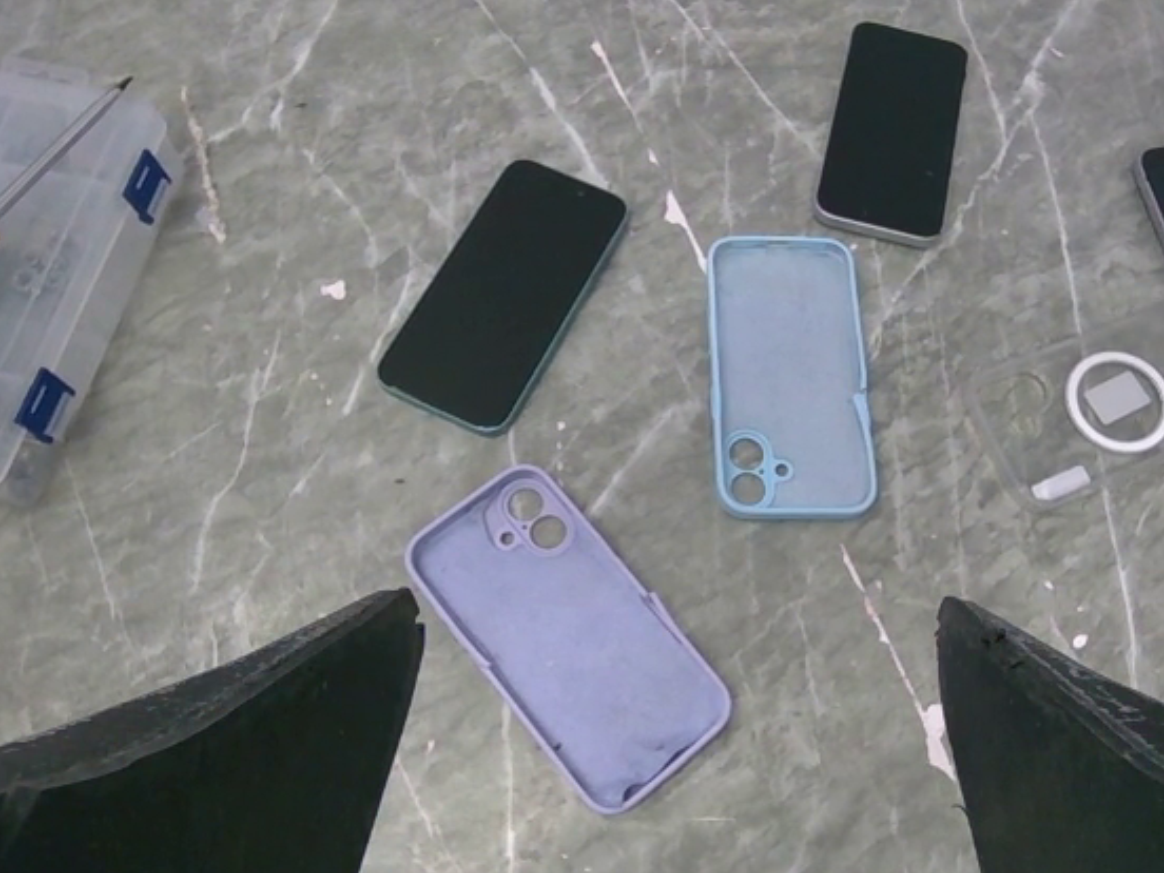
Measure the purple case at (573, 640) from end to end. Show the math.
True size ≈ 15.4 cm
Edge pixels: (464, 502), (676, 770)
Apparent size = sqrt((676 - 464)^2 + (770 - 502)^2) = 342 px
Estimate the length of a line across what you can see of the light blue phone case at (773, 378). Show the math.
True size ≈ 7.6 cm
Edge pixels: (714, 382), (865, 373)
Apparent size = sqrt((865 - 714)^2 + (382 - 373)^2) = 151 px
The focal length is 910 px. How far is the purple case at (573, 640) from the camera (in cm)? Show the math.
Depth = focal length * true size / apparent size = 910 * 15.4 / 342 = 41.0 cm
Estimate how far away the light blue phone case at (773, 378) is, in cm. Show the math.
Depth = focal length * true size / apparent size = 910 * 7.6 / 151 = 45.8 cm
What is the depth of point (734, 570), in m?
0.421
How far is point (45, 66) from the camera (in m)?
0.488
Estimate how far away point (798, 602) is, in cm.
41.8
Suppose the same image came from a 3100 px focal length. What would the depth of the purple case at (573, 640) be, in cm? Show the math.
Depth = focal length * true size / apparent size = 3100 * 15.4 / 342 = 139.6 cm
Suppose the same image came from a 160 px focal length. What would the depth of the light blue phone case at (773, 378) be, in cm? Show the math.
Depth = focal length * true size / apparent size = 160 * 7.6 / 151 = 8.1 cm
